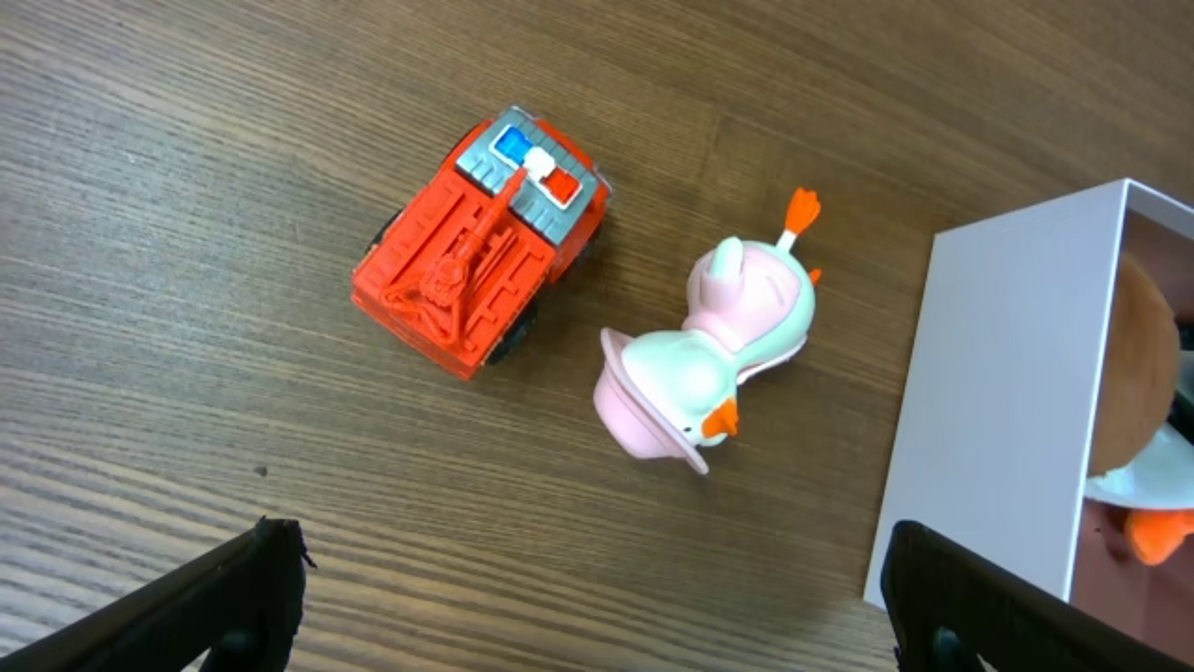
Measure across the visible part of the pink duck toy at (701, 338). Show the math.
Physical size ≈ 12.7 cm
Endpoints: (622, 445), (811, 193)
Apparent size = sqrt((811 - 622)^2 + (445 - 193)^2) = 315 px
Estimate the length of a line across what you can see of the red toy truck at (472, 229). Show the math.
Physical size ≈ 4.6 cm
Endpoints: (422, 192), (545, 283)
Apparent size = sqrt((545 - 422)^2 + (283 - 192)^2) = 153 px
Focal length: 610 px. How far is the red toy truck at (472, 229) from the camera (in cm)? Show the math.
Depth = focal length * physical size / apparent size = 610 * 4.6 / 153 = 18.3 cm
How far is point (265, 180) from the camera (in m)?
0.231
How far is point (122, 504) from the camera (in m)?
0.209
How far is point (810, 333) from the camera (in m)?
0.291
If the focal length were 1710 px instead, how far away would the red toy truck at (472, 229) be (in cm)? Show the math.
Depth = focal length * physical size / apparent size = 1710 * 4.6 / 153 = 51.4 cm
